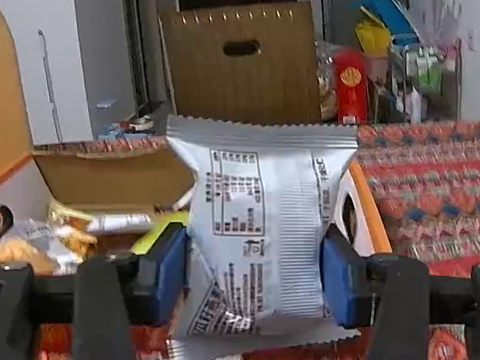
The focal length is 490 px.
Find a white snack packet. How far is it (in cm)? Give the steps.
Pixel: (267, 183)
Edges: (249, 349), (262, 126)
Apparent span = √((262 - 249)² + (349 - 126)²) = 223 px
Real span ≈ 6.3 cm
Distance from the camera = focal length · real span / apparent span = 490 · 6.3 / 223 = 13.8 cm
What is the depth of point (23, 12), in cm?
264.9
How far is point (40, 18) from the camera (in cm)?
265.7
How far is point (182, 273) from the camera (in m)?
0.116
